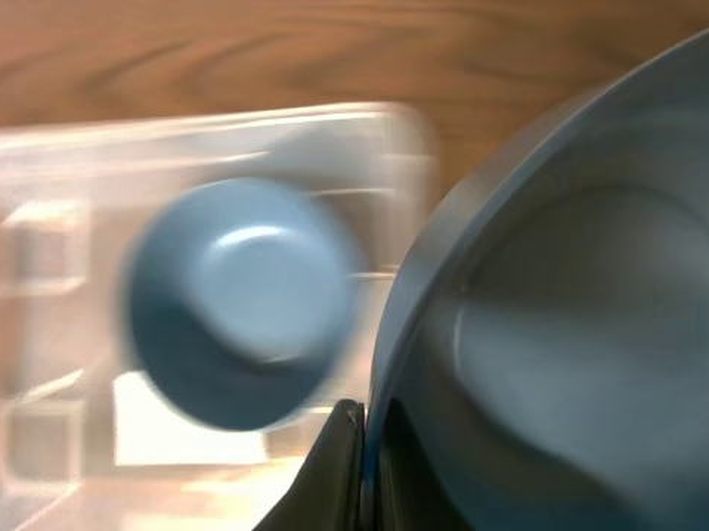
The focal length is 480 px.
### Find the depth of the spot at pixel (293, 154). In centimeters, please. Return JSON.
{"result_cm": 39.1}

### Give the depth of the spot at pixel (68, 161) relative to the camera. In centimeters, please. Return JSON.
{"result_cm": 42.6}

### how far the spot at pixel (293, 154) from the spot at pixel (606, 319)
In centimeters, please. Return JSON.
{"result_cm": 29.2}

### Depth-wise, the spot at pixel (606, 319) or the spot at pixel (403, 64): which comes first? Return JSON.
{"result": "spot at pixel (606, 319)"}

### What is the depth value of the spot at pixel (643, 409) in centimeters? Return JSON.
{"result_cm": 15.5}

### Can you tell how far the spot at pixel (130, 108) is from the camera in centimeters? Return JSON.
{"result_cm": 41.9}

